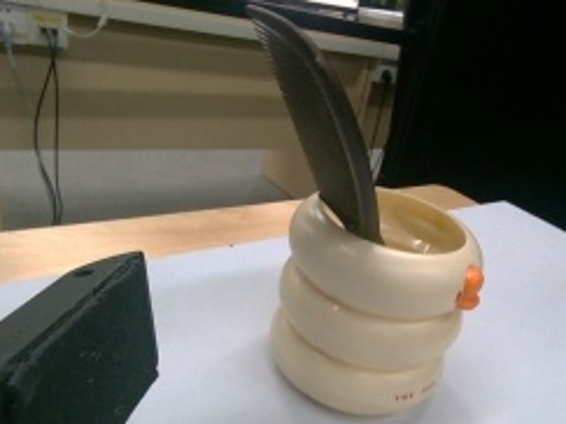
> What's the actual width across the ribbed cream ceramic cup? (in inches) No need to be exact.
4
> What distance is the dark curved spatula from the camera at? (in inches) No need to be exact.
8
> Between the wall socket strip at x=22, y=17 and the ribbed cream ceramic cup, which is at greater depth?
wall socket strip
